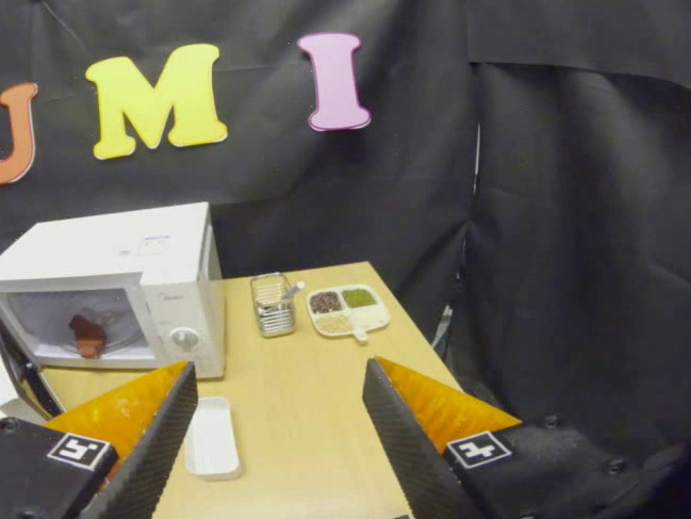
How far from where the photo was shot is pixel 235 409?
50.0cm

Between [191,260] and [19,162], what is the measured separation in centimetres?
69.8

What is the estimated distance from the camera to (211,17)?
0.60 m

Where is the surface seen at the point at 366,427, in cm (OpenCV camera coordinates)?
(5.0, 30.7, 48.9)

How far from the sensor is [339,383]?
1.900 ft

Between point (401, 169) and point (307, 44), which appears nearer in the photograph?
point (307, 44)

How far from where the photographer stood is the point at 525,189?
2.856ft

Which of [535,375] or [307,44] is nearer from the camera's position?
[307,44]

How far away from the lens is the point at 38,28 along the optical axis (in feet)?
1.25

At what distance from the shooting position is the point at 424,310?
128.0cm

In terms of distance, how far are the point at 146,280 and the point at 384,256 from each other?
30.68 inches

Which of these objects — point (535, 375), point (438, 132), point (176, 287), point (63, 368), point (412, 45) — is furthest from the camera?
point (535, 375)

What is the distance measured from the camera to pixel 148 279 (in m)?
0.40

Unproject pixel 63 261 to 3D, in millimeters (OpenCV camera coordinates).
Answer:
(-445, 14, 405)

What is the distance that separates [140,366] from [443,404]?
2.020 feet

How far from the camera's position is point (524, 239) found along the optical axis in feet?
3.09

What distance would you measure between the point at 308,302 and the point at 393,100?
641mm

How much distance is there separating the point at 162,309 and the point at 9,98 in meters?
0.82

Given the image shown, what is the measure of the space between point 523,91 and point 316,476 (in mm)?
1046

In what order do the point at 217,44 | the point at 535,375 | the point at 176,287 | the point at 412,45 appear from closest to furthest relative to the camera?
the point at 176,287
the point at 217,44
the point at 412,45
the point at 535,375

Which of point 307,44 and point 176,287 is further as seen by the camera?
point 307,44

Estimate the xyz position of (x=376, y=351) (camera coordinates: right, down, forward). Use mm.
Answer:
(68, 207, 661)

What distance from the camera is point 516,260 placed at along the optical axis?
3.273ft
